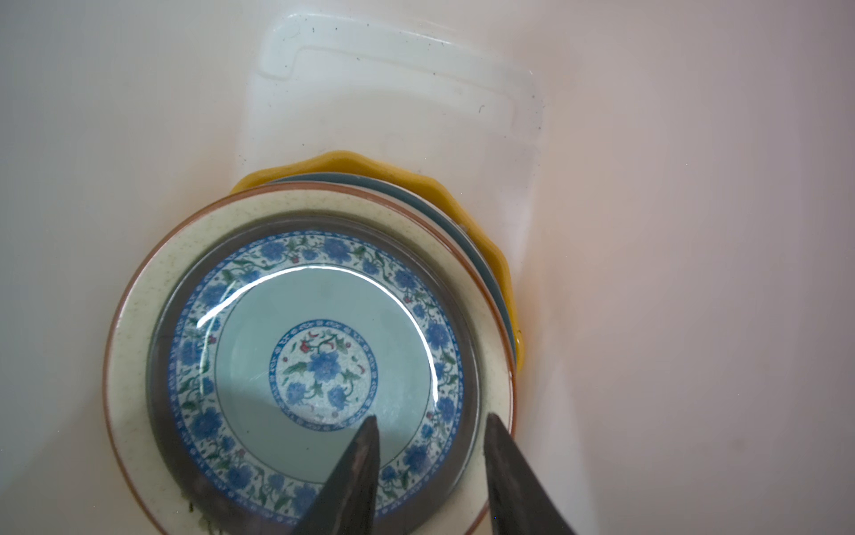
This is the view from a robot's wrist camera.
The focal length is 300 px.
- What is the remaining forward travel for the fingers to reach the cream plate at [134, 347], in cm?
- about 4.1 cm
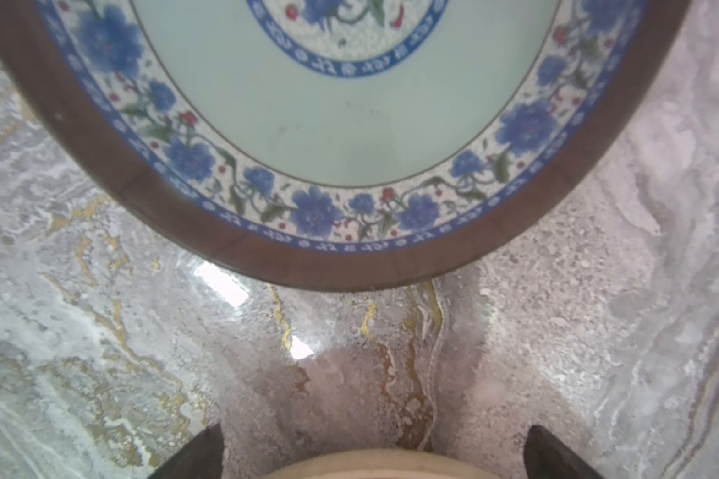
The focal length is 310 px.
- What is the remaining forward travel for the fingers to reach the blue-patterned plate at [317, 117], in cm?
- about 3.1 cm
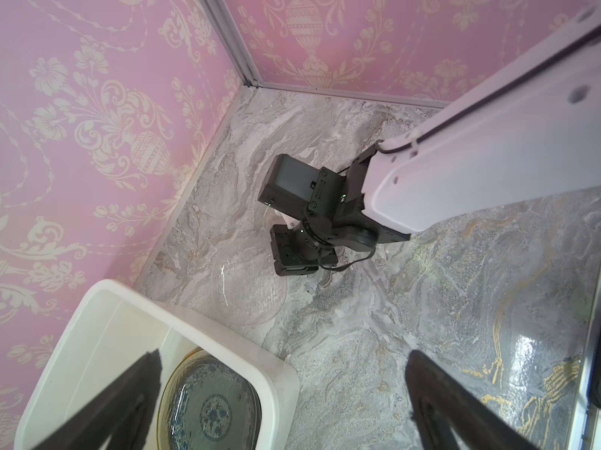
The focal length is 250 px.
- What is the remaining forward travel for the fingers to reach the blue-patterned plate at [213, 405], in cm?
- about 16.3 cm
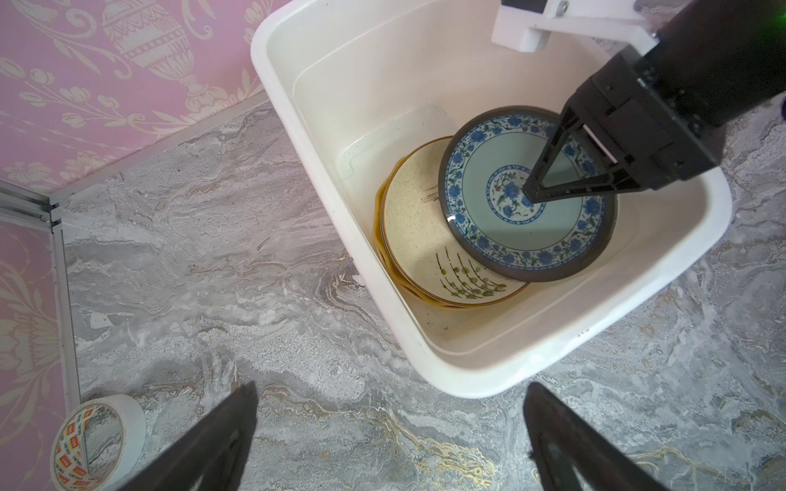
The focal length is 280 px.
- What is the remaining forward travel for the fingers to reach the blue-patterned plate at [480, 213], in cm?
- about 17.1 cm
